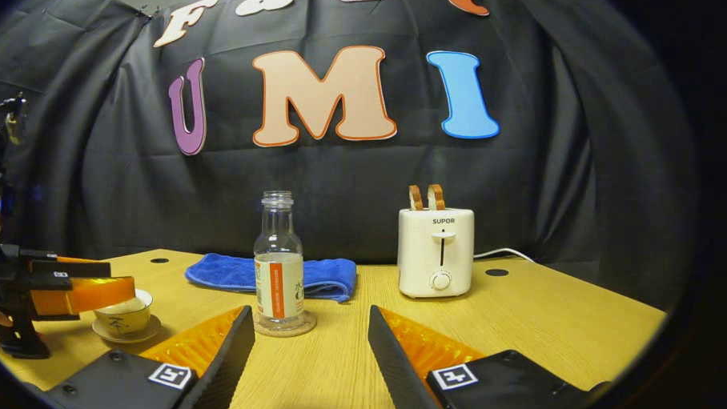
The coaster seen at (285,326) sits 27.1 centimeters from the camera.
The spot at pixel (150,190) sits 63.3 centimeters from the camera.
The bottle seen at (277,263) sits 26.6 centimeters from the camera.
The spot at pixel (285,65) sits 58.6 centimeters from the camera.
